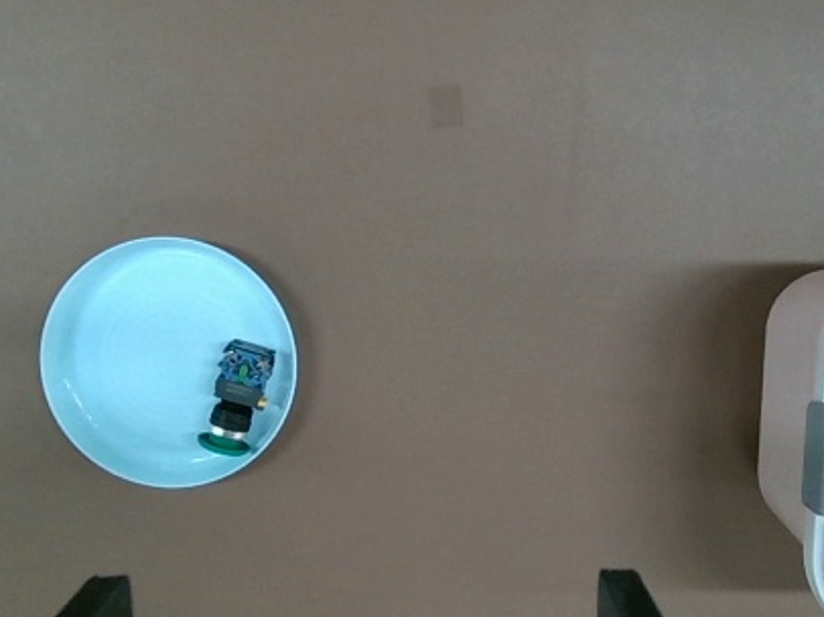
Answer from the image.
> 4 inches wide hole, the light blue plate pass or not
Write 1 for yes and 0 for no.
0
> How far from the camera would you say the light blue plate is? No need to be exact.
23 inches
